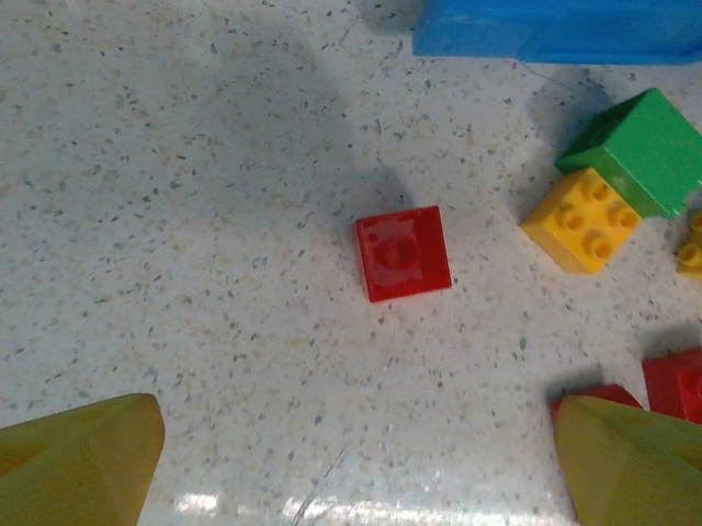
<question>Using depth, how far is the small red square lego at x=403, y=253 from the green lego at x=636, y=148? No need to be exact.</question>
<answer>10 centimetres.</answer>
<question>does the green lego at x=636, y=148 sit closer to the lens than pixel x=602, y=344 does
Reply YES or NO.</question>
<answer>YES.</answer>
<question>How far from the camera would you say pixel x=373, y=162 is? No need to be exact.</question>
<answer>18 centimetres.</answer>
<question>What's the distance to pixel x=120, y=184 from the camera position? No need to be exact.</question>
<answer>17 centimetres.</answer>
